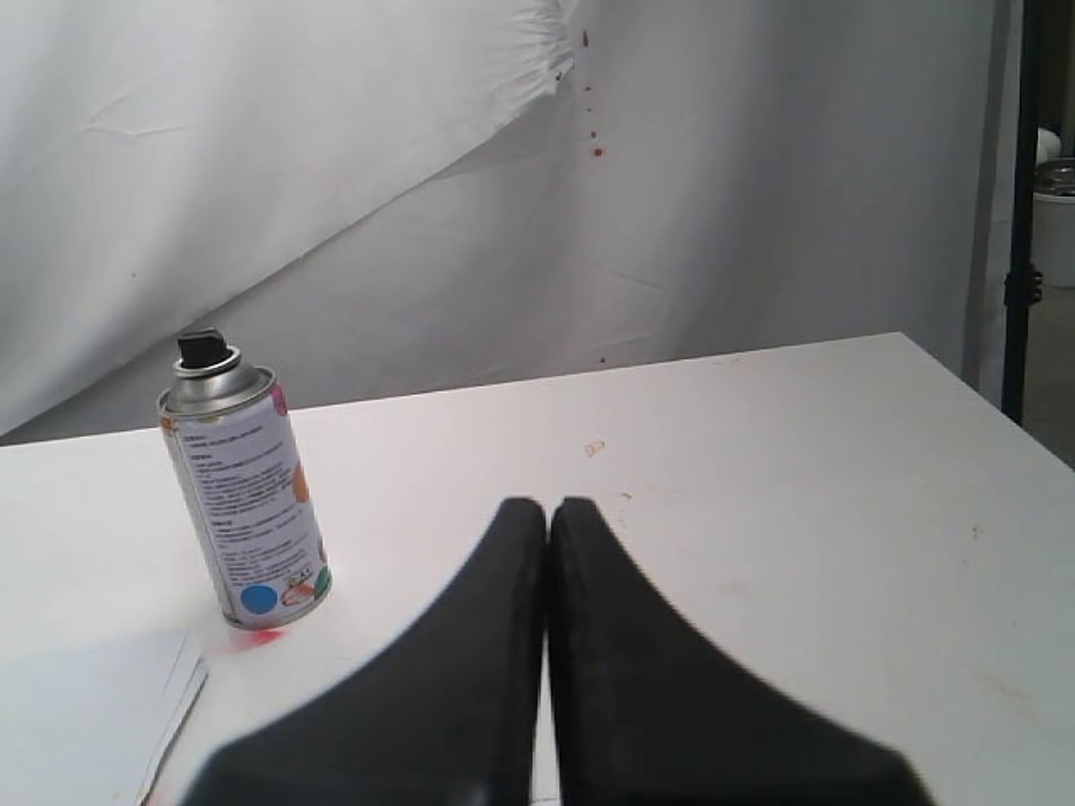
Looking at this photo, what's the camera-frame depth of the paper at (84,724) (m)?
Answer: 0.398 metres
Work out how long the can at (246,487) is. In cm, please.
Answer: 16.3 centimetres
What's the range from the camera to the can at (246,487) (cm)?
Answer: 41.6 centimetres
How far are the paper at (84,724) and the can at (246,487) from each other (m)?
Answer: 0.131 metres
